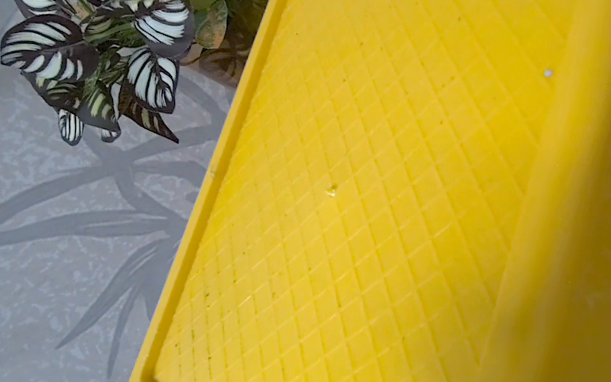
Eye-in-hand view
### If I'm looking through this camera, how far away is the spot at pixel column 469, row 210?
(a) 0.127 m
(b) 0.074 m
(a)

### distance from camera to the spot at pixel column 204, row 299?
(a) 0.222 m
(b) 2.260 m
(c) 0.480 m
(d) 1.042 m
(a)

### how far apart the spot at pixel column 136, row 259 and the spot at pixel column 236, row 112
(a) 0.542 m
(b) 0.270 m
(a)

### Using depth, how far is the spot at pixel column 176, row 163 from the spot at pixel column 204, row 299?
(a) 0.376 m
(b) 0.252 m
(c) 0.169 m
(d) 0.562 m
(d)

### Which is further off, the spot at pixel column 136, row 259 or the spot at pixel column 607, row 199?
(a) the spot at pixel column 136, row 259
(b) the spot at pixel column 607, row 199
(a)

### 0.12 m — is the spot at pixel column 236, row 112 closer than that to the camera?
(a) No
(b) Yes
(a)

